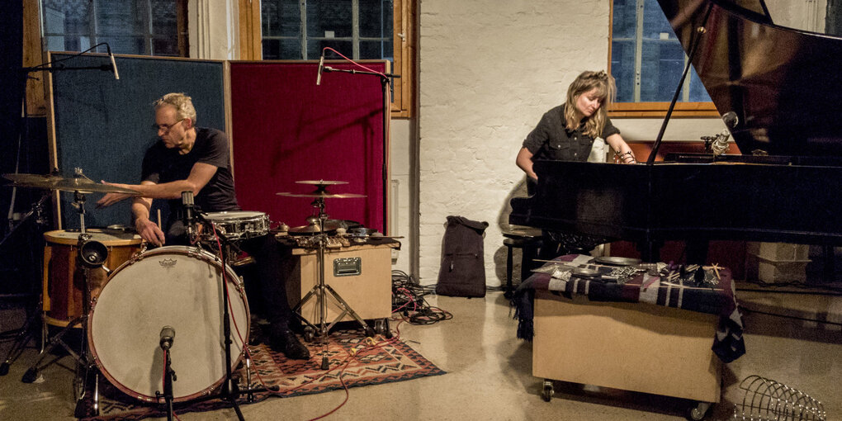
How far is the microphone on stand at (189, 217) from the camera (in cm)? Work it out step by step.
Edge pixels: (184, 191), (193, 242)
True size: about 20.1 cm
Size in pixels = sqrt((193 - 184)^2 + (242 - 191)^2) = 52 px
Focal length: about 590 px
Distance = focal length * true size / size in pixels = 590 * 20.1 / 52 = 228.1 cm
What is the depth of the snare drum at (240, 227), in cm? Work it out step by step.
Edge pixels: (203, 218), (269, 216)
True size: about 30.5 cm
Size in pixels = sqrt((269 - 203)^2 + (218 - 216)^2) = 66 px
Distance = focal length * true size / size in pixels = 590 * 30.5 / 66 = 272.7 cm
